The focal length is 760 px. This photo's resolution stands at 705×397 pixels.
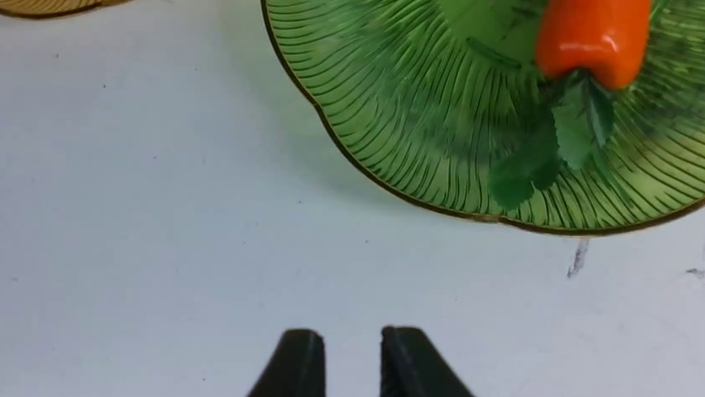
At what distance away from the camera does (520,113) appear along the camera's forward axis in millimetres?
346

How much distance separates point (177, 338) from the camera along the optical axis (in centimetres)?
39.0

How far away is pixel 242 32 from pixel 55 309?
0.180 m

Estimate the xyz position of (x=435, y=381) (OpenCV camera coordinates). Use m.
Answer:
(0.010, 0.023, 0.097)

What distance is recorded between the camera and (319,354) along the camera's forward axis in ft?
0.361

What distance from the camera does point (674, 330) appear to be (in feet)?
1.072

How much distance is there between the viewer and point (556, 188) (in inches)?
12.35

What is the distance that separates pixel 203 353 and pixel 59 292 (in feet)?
0.299

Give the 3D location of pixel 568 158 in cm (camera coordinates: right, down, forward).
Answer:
(8.3, -1.6, 29.8)

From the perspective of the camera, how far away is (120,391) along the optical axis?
39.7 centimetres

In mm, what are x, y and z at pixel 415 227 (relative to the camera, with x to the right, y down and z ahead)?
(30, 13, 359)

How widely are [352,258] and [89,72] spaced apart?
0.591 ft

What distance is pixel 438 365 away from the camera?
100 mm

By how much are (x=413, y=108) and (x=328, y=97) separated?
0.042m

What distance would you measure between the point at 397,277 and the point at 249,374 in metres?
0.090

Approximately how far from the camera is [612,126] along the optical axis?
329mm

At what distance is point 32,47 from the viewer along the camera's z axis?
0.425m

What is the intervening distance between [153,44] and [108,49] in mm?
28
